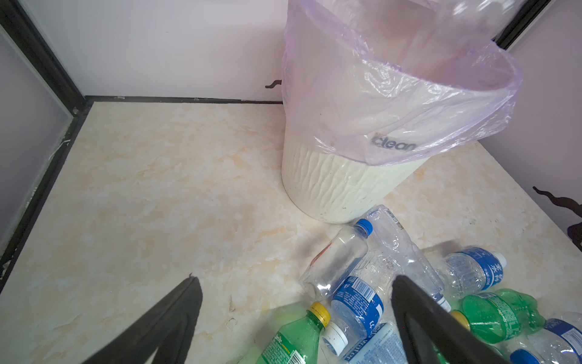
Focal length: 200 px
<question>Going sideways from the right border of the picture to the yellow cap near (318, 310), would the path cross the green bottle near (500, 315)'s horizontal position?</question>
<answer>yes</answer>
<question>After a left-right flip of the picture, where would the yellow cap near (318, 310) sit relative to the green bottle near (500, 315): right or left?</question>
<answer>right</answer>
